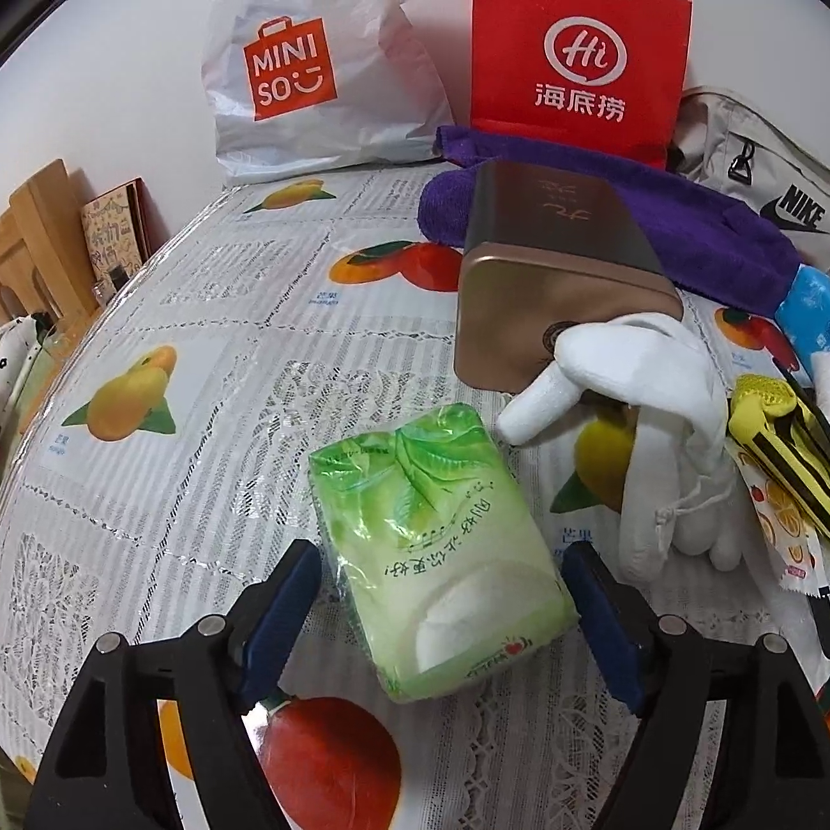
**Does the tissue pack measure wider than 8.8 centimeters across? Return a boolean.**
false

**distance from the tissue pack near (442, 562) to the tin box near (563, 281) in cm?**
~9.3 centimeters

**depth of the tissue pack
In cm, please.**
~8.7 centimeters

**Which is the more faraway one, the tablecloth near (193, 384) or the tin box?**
the tablecloth

